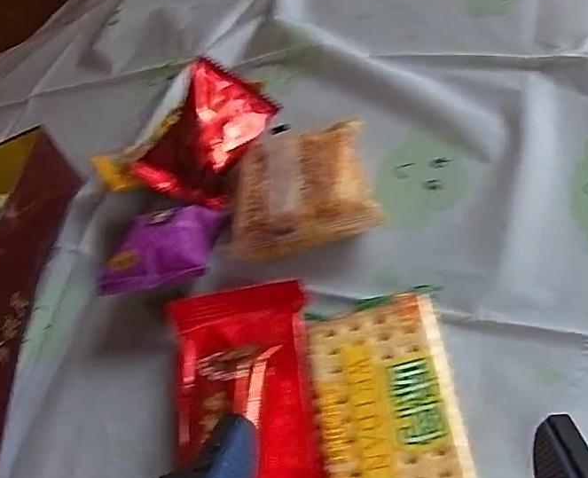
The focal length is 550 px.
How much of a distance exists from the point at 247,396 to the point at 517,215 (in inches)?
5.42

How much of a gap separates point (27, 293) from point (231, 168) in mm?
141

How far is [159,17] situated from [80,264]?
0.289 metres

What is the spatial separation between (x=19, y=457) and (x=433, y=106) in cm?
28.7

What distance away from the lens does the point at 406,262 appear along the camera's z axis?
0.758 ft

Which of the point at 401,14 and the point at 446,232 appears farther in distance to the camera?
the point at 401,14

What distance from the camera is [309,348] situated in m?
0.204

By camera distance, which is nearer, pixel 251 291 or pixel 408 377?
pixel 408 377

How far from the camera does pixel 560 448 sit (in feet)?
0.298

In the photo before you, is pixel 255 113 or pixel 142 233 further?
pixel 255 113

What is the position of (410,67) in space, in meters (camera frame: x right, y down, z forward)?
(0.065, -0.101, 0.304)

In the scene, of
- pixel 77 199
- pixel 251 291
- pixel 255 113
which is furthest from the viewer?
pixel 77 199

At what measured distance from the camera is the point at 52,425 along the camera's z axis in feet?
0.807

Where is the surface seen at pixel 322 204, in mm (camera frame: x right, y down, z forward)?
(12, -15, 233)

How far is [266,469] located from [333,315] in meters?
0.072

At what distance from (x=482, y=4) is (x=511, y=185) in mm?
163

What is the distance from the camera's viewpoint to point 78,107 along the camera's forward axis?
0.439 metres

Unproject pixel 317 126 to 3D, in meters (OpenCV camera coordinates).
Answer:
(0.012, -0.063, 0.301)

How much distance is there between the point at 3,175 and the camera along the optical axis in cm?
36.9

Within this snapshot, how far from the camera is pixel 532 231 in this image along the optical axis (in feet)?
0.713

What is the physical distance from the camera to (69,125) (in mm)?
426

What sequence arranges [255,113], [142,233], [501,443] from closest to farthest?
1. [501,443]
2. [142,233]
3. [255,113]

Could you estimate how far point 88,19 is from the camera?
55.0 cm
